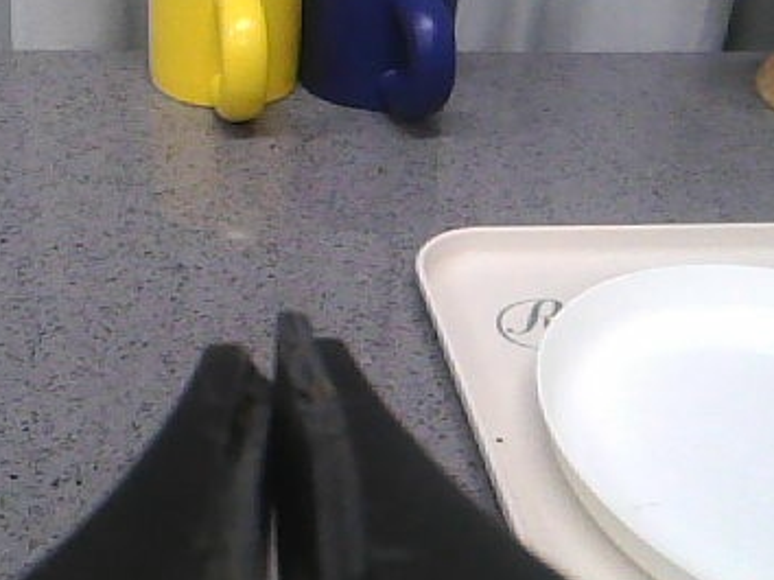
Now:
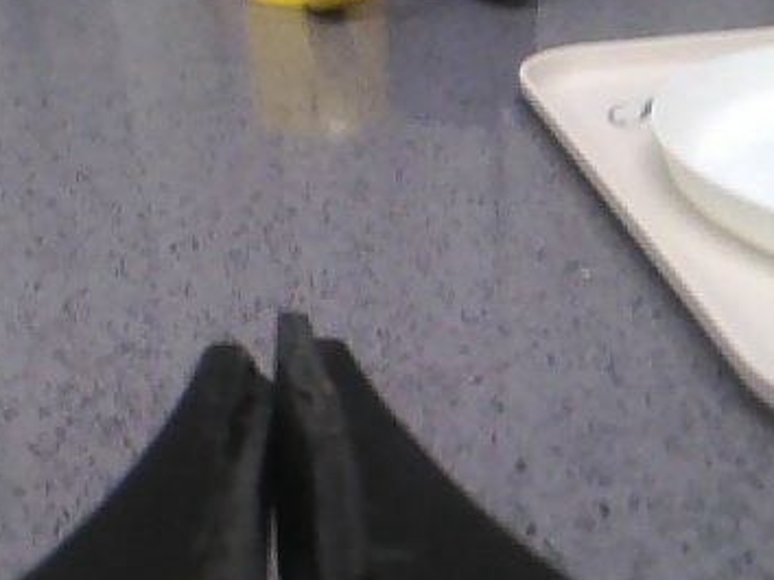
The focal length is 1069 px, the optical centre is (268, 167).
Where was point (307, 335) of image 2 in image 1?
on the gripper
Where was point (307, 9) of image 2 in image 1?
[215, 114]
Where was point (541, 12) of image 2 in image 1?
[444, 144]
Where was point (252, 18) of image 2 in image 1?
[159, 116]
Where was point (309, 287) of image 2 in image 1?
hidden
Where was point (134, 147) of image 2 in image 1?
[26, 315]
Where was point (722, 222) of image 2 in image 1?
[589, 510]
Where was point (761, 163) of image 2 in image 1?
[633, 413]
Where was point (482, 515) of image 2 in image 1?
on the gripper
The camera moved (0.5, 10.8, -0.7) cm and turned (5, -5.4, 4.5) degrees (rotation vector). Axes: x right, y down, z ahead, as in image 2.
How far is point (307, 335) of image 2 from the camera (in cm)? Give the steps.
In image 1: it moves with the camera, so can't triangulate
Depth by eye ≈ 12.2 cm
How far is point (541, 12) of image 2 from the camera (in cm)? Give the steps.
In image 1: (444, 144)
Lens distortion: small
Without the rotation = (444, 144) rotated by (-5, 5.4, -4.5) degrees = (551, 220)
Disparity in y = 220 - 12 = 208 px
Pixels from centre = 220 - 167 = 53 px
Depth = (focal length · move down - pixels from centre · move ahead) / disparity = (1069 · 10.8 - 53 · (-0.7)) / 208 = (11545.2 - (-37.1)) / 208 = 11582.3 / 208 = 55.7 cm
